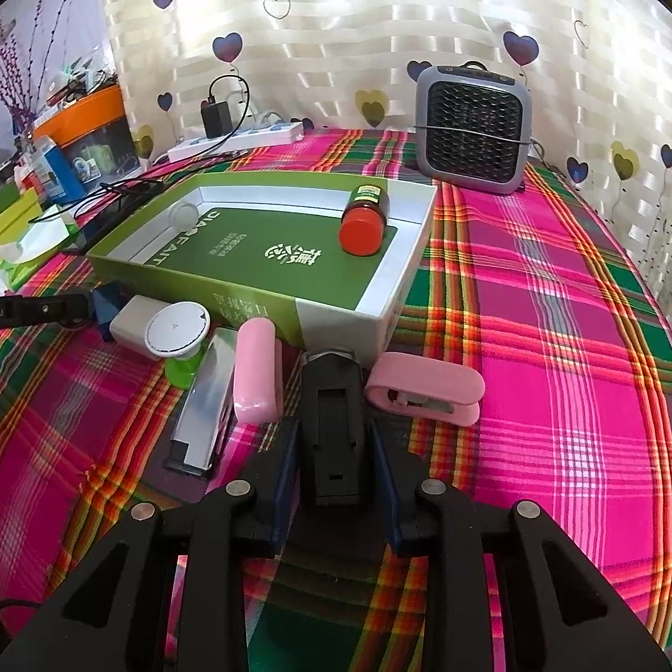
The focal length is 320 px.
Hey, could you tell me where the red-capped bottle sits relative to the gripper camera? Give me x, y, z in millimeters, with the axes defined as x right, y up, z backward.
(20, 77, -184)

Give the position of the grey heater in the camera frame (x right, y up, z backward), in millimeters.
(135, 204, -235)

